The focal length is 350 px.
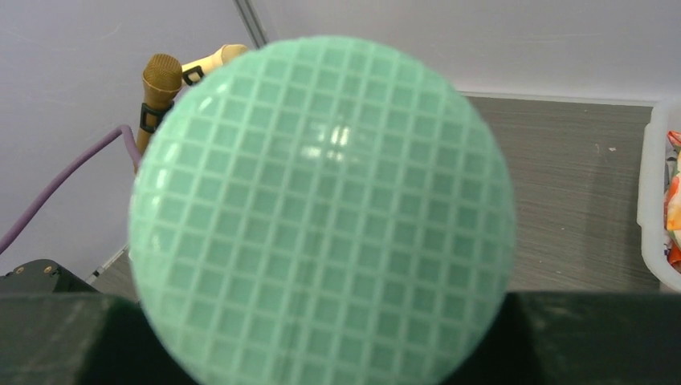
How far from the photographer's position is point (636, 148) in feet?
1.543

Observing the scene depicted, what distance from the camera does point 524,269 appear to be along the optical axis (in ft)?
1.341

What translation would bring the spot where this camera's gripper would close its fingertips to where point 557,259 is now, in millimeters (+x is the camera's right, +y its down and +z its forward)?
(263, 55, 254)

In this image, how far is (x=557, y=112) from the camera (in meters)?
0.560

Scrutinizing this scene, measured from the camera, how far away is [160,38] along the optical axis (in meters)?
0.705

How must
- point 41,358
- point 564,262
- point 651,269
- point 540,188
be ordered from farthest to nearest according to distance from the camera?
point 540,188 > point 564,262 > point 651,269 > point 41,358

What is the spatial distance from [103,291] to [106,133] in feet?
0.983

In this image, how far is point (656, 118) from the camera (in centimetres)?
37.1

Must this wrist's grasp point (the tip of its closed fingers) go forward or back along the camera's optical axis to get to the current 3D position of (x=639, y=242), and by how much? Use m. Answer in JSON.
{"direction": "forward", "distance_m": 0.238}

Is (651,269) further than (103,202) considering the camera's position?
No

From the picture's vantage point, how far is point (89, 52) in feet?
2.026

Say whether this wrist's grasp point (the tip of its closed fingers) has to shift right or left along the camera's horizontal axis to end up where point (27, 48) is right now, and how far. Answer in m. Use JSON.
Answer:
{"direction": "left", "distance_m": 0.493}

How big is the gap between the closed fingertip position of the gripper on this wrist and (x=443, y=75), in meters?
0.650

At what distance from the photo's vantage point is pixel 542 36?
555 millimetres

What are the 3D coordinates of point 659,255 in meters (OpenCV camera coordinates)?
(0.262, 0.048, 0.278)

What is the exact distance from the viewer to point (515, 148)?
0.539 metres

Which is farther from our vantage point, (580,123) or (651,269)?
(580,123)

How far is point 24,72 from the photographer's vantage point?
0.556 meters

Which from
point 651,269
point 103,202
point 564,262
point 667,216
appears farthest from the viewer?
point 103,202

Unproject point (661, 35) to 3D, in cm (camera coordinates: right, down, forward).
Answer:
(45.2, -22.5, 48.0)

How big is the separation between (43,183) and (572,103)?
0.917 meters

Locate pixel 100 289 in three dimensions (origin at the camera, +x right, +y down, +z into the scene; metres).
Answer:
(-0.422, 0.167, 0.616)

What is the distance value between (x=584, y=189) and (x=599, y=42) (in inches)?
9.68

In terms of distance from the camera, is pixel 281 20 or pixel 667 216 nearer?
pixel 667 216

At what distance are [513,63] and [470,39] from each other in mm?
86

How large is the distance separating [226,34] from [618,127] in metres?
0.799

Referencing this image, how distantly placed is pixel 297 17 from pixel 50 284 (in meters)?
0.768
